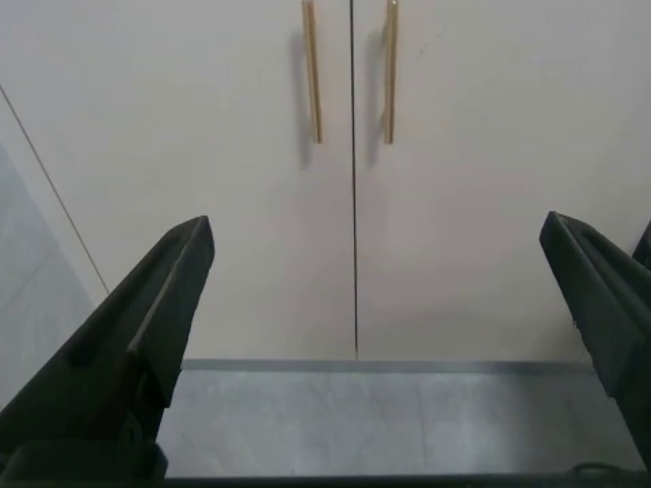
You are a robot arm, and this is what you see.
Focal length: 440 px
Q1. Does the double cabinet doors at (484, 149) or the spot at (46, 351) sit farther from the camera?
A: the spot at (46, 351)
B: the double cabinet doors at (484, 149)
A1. A: the spot at (46, 351)

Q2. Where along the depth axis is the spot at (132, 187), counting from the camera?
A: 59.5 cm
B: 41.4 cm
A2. A: 59.5 cm

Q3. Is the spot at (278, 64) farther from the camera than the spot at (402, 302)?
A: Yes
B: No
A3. B: No

